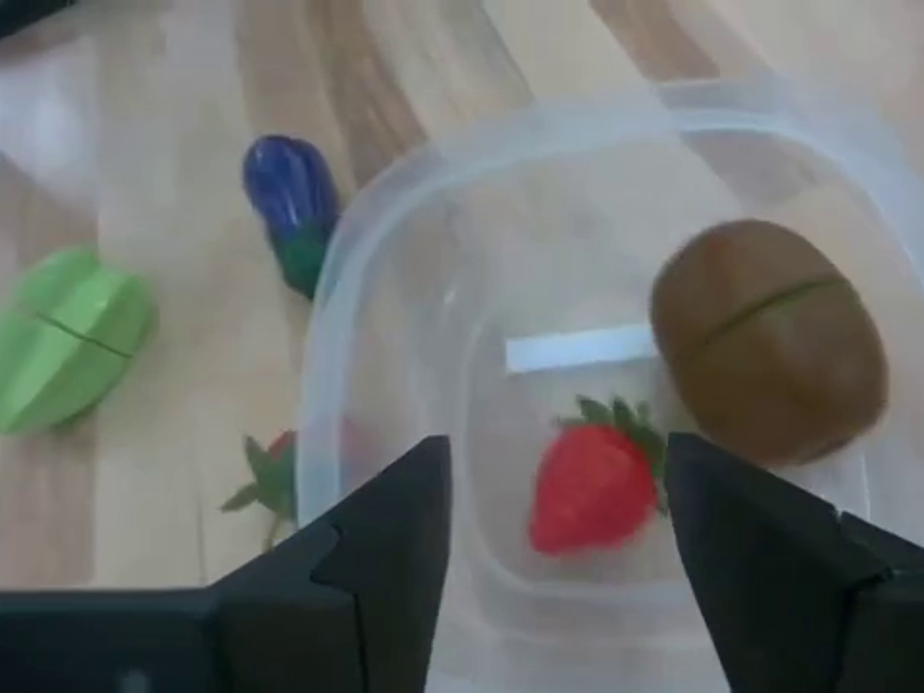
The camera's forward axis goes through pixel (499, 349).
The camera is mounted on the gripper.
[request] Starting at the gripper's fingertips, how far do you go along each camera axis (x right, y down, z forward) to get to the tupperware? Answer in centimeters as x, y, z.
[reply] [-0.8, -6.2, 13.3]
